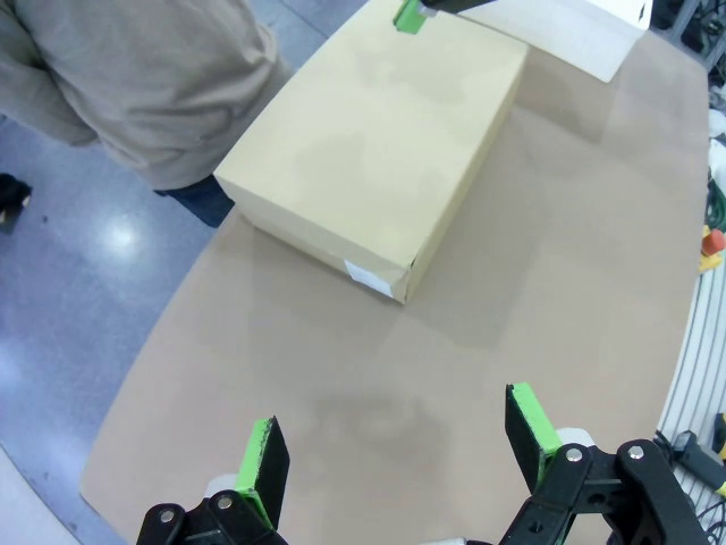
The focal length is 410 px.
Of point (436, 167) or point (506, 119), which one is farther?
point (506, 119)

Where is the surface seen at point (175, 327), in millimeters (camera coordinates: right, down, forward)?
(-235, 39, 453)

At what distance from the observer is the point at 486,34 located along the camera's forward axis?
1.395 ft

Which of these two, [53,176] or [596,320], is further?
[53,176]

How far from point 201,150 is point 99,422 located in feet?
4.009

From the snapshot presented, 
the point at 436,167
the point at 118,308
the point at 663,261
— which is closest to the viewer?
the point at 436,167

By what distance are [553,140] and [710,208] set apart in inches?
15.22

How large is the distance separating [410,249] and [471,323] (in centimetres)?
14.7

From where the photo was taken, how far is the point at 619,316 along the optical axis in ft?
1.454

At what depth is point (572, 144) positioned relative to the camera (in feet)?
1.697

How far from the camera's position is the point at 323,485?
401 mm

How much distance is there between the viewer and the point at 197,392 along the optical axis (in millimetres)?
431

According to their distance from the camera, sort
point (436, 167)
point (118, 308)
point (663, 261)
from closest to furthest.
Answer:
point (436, 167), point (663, 261), point (118, 308)

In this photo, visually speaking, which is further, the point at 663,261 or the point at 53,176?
the point at 53,176

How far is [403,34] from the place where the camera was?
0.424 m

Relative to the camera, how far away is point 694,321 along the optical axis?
560 millimetres

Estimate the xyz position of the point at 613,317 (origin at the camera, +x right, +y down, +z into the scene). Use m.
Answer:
(0.296, 0.028, 0.443)

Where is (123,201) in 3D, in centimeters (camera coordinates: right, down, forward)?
(-105.9, -39.7, 150.0)

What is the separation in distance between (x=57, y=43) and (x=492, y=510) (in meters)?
0.701

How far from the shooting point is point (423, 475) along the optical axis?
0.401 m

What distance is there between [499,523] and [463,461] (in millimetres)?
85

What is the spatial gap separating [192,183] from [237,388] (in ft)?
1.199

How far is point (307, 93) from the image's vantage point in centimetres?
39.8
